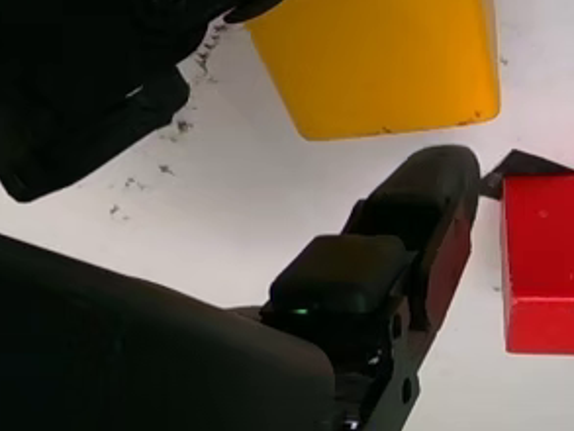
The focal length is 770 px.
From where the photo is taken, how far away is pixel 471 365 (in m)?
0.416

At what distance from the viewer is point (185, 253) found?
1.117ft

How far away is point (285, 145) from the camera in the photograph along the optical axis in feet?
0.869

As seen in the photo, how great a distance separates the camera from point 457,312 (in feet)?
1.189

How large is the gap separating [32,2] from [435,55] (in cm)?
8.8

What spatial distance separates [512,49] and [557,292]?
0.076 m

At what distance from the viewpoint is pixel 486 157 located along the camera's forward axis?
25.8 centimetres

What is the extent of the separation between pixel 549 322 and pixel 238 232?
0.128 m

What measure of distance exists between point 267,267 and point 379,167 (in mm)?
93

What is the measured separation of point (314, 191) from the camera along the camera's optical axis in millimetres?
286

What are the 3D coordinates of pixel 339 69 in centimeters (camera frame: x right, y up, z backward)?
(1.1, 2.9, -15.4)

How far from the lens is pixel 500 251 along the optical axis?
308 millimetres

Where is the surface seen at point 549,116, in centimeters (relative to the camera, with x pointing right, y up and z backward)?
(8.1, 3.1, -23.7)

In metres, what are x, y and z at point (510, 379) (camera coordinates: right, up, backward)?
(0.121, -0.088, -0.426)

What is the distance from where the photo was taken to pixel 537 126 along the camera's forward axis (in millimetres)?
241

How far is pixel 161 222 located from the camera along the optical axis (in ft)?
1.049

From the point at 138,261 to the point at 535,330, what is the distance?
17.9cm
